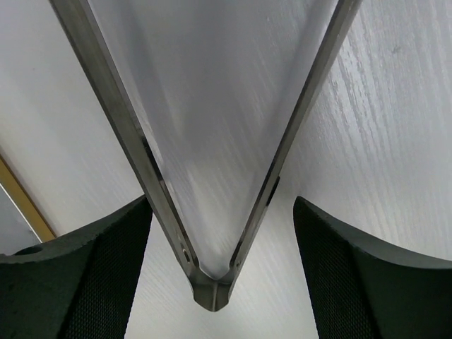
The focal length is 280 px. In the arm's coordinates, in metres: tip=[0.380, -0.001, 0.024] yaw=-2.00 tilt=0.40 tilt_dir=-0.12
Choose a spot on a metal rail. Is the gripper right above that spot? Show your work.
Metal rail: pixel (74, 13)
Spot straight below the gripper: (224, 192)
Offset right in the image: about -0.065 m
Offset up in the image: about 0.089 m
Image right, in the arm's axes = (cos(yaw), sin(yaw)) = (cos(-2.00), sin(-2.00)) = (-0.416, -0.909)
Image up, in the arm's axes = (-sin(yaw), cos(yaw)) = (0.909, -0.416)
Move = offset right * image right + offset up * image up = -0.065 * (-0.416, -0.909) + 0.089 * (0.909, -0.416) = (0.108, 0.022) m
Goal = tip + move = (0.380, -0.001) + (0.108, 0.022) = (0.488, 0.021) m
Length of the move = sqrt(0.108^2 + 0.022^2) = 0.110 m
Lined up (within 0.02 m)? 0.110 >= 0.02, so no
